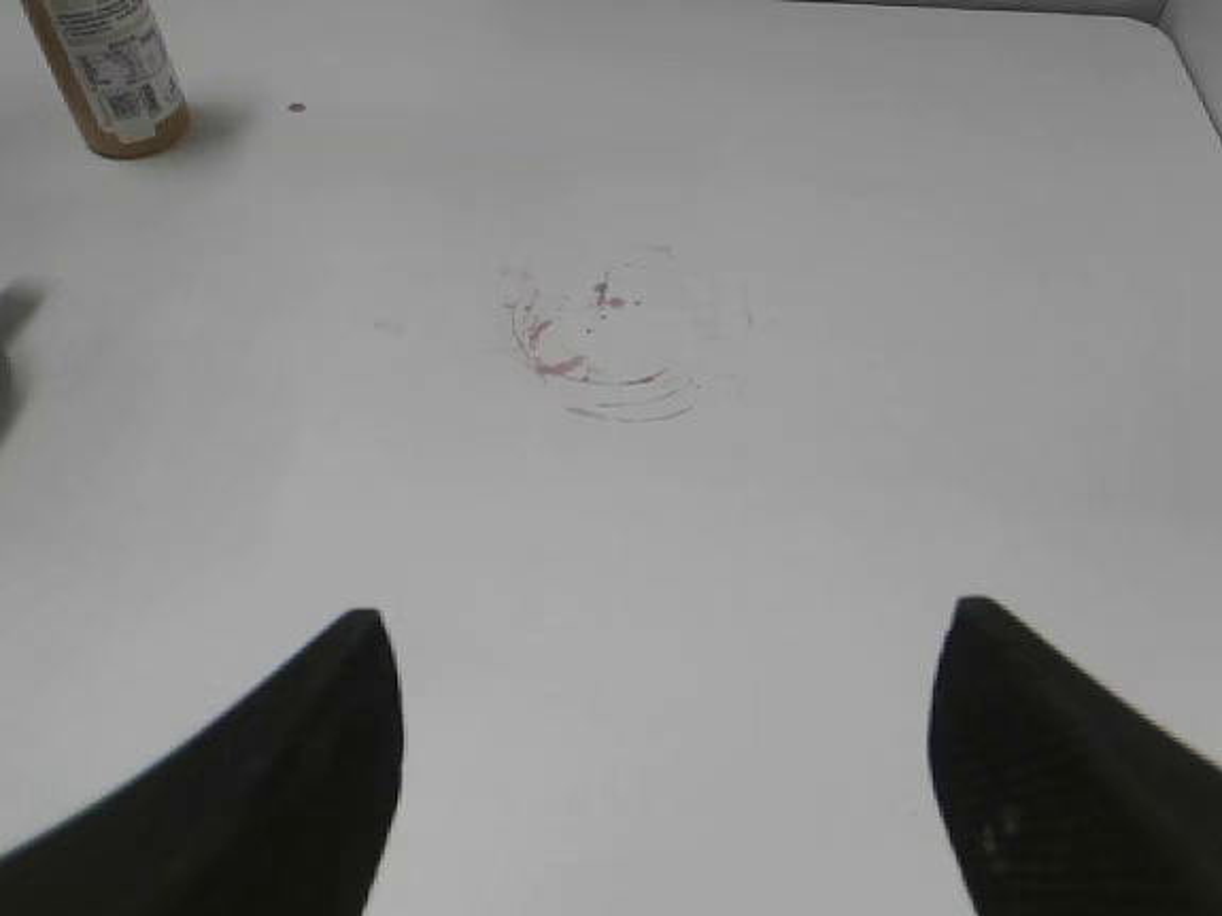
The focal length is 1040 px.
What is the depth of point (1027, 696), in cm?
9.6
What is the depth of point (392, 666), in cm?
11.8
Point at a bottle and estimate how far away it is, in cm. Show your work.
Position in the image: (100, 43)
Edges: (62, 88), (163, 44)
Size in the image = √((163 − 62)² + (88 − 44)²) = 110 px
True size ≈ 4.9 cm
Distance = focal length × true size / size in the image = 1040 × 4.9 / 110 = 46.3 cm
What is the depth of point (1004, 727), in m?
0.10
